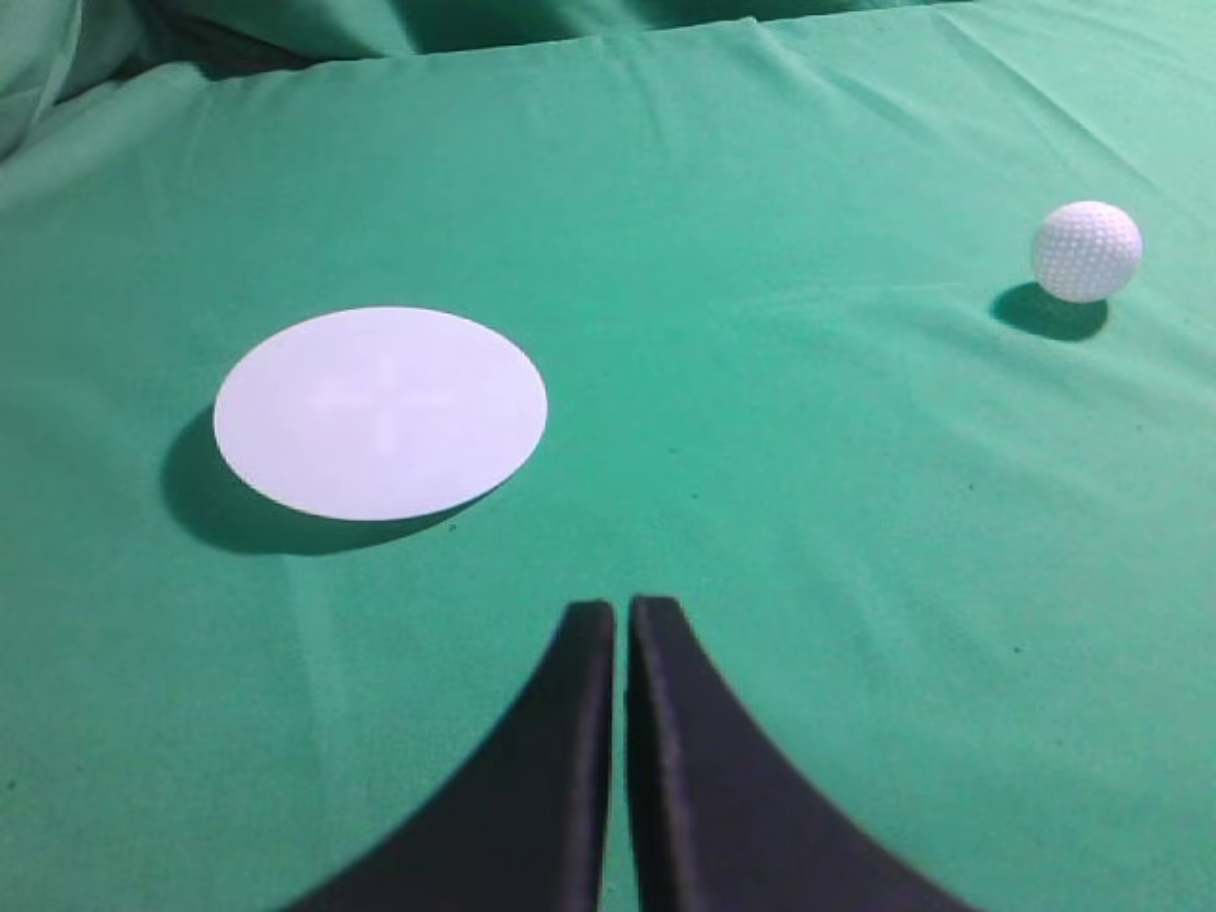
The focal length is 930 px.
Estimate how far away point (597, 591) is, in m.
0.26
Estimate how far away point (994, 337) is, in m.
0.35
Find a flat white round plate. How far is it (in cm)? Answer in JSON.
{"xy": [379, 411], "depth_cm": 31.8}
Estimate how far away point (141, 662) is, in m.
0.25
